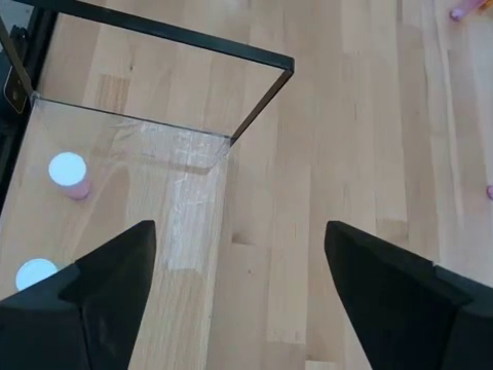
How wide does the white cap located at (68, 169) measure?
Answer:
That'd be about 1 in.
